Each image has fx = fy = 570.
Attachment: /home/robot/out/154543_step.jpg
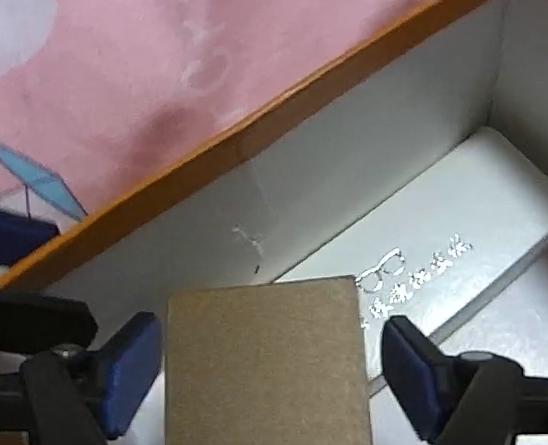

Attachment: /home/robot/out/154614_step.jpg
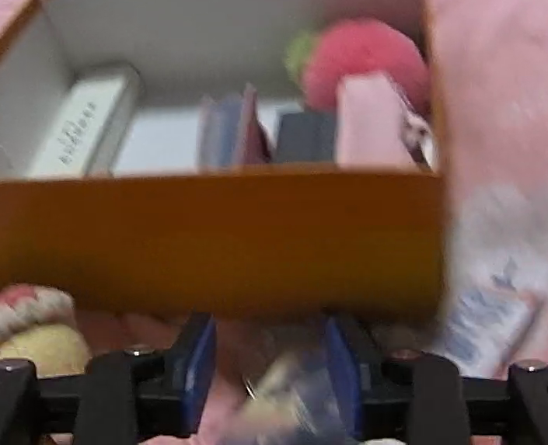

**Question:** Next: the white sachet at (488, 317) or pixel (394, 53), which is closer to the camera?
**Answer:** The white sachet at (488, 317).

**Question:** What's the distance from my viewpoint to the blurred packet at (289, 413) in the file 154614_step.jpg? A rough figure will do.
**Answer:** About 27 cm.

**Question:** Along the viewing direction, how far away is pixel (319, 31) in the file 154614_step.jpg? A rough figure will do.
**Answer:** About 41 cm.

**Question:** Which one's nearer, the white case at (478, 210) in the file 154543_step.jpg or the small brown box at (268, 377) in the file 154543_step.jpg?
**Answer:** The small brown box.

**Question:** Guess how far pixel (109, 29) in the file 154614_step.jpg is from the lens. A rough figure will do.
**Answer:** About 44 cm.

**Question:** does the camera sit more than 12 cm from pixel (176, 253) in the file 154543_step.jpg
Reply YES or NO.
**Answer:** YES.

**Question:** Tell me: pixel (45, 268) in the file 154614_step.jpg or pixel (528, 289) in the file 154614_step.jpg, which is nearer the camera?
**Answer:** Pixel (528, 289) in the file 154614_step.jpg.

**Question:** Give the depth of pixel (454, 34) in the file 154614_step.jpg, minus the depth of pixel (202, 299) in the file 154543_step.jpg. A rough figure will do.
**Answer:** 25 cm.

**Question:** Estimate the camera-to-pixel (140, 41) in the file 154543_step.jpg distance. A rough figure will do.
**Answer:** About 21 cm.

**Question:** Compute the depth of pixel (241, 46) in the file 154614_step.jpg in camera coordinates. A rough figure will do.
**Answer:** About 43 cm.

